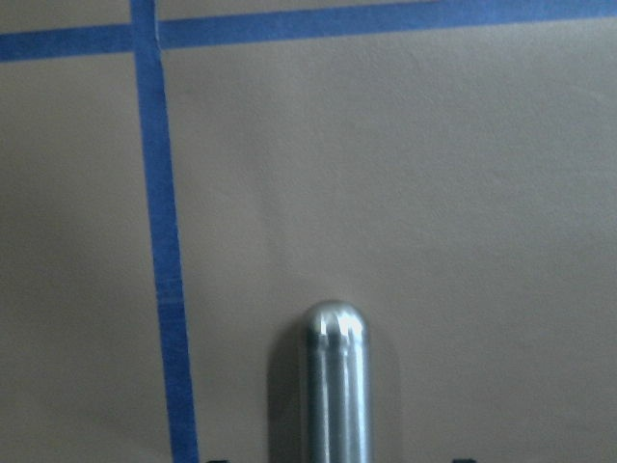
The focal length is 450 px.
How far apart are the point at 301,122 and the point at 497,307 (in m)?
0.097

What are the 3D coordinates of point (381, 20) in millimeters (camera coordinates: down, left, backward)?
(-75, -25, -157)

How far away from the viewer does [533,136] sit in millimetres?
159

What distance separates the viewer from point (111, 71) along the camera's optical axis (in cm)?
15.7

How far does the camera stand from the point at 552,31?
0.157 meters

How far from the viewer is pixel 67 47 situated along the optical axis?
0.512ft

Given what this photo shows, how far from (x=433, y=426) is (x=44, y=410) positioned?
14.3 centimetres

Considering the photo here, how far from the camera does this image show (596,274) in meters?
0.162

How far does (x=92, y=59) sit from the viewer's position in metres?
0.156

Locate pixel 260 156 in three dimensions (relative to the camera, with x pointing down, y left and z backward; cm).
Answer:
(-2.7, 1.7, -15.9)

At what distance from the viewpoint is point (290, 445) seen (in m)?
0.165

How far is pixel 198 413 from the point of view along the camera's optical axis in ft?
0.538

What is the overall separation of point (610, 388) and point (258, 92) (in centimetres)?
16.8

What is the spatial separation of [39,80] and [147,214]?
60 mm

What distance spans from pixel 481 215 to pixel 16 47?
17.4 centimetres

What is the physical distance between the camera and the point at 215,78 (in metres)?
0.157

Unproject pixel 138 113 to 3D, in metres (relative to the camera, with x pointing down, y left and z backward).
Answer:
(-0.042, 0.060, -0.158)

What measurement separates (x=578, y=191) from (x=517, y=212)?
2.3 cm
